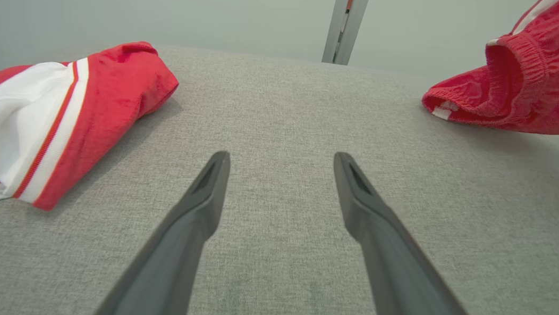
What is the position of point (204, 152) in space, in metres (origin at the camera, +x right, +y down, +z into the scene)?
(-0.064, -0.004, 0.221)

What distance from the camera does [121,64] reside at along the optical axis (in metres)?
0.221

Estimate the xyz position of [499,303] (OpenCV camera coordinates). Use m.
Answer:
(0.144, 0.095, 0.169)

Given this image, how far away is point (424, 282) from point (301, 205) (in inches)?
5.47

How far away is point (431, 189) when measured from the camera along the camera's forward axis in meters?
0.226

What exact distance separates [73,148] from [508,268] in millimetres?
313

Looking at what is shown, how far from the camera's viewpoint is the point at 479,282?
17.7 centimetres

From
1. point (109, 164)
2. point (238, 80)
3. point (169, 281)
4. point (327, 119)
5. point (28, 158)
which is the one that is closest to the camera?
point (169, 281)

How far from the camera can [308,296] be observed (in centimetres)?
15.7

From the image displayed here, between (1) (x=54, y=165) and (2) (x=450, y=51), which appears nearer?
(1) (x=54, y=165)

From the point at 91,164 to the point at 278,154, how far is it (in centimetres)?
14.2

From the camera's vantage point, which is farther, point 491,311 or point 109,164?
point 109,164

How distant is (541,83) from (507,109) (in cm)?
4.4

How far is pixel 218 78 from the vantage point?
31.9cm

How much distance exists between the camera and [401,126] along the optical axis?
289 mm

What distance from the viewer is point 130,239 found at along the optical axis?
16.3 cm

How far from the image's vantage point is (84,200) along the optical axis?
0.176 metres

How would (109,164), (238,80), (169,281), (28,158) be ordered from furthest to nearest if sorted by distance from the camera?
1. (238,80)
2. (109,164)
3. (28,158)
4. (169,281)

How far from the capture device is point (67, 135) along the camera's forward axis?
16.4 cm

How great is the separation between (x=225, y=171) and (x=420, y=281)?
0.068 metres

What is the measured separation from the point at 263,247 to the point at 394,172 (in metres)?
0.136

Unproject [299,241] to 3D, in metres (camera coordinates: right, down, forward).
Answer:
(0.014, 0.056, 0.178)
